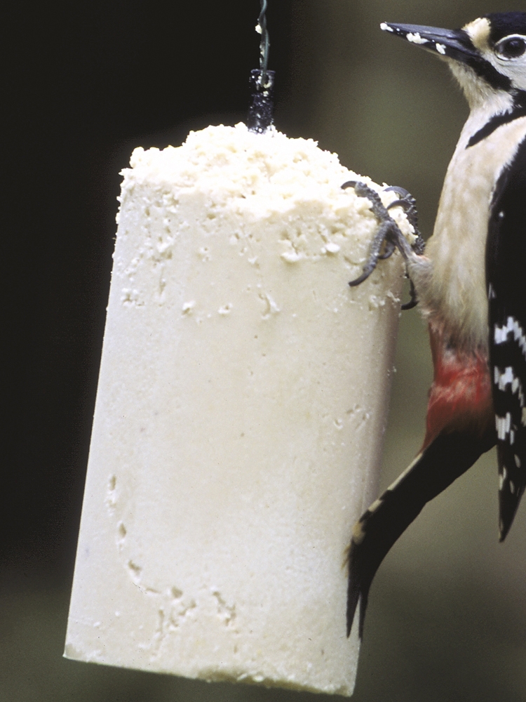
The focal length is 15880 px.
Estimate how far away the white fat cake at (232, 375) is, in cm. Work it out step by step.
Endpoints: (272, 127), (204, 679)
Real span ≈ 16.2 cm
Span in the image = sqrt((272 - 204)^2 + (679 - 127)^2) = 556 px
Distance = focal length * real span / span in the image = 15880 * 16.2 / 556 = 462.7 cm
